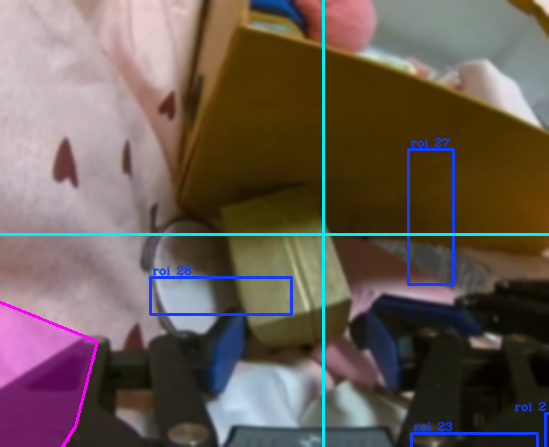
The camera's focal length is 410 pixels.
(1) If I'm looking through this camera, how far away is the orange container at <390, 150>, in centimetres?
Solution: 16.6 cm
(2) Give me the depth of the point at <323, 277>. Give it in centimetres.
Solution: 15.5 cm
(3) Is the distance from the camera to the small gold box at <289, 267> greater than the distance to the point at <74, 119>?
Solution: Yes
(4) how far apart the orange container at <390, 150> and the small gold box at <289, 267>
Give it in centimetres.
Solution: 6.5 cm
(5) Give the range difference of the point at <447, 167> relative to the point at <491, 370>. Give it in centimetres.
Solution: 9.4 cm
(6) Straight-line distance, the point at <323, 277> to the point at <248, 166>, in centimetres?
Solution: 5.7 cm
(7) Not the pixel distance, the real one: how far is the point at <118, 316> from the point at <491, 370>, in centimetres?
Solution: 11.4 cm
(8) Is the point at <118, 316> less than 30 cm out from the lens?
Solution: Yes
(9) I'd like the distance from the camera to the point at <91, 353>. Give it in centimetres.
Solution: 8.7 cm
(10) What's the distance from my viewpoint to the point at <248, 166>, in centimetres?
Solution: 17.3 cm
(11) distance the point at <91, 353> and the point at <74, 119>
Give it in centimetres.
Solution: 7.5 cm
